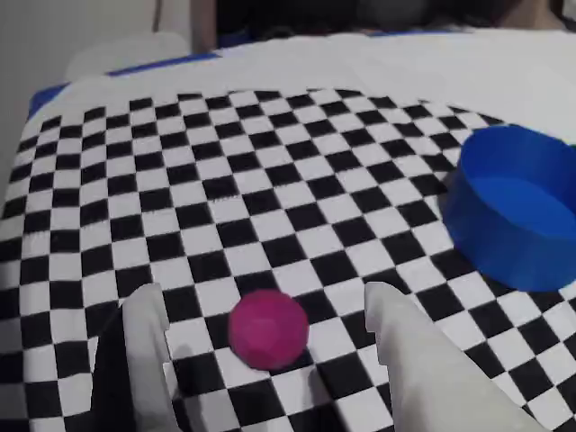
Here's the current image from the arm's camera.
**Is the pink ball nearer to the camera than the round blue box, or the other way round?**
pink ball

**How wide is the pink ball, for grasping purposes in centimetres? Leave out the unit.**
3.3

